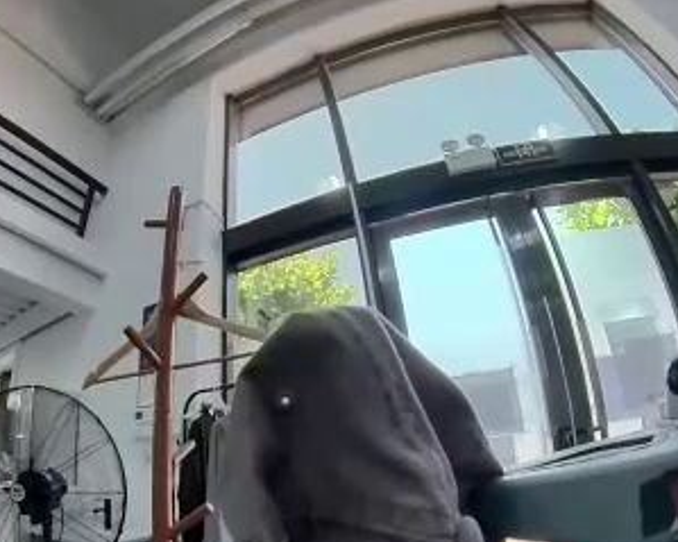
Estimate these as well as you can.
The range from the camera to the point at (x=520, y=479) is 0.11 m.
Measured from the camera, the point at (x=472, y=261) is 1.87 m away.
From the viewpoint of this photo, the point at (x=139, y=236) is 2.28 m away.
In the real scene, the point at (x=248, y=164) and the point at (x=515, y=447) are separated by 2.63 m, point to point.
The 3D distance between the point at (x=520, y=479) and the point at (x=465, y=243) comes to 1.93 m.
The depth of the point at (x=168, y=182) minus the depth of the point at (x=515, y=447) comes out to 1.12 m.
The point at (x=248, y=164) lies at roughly 2.79 m from the camera.
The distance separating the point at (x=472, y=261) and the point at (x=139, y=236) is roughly 2.15 m.
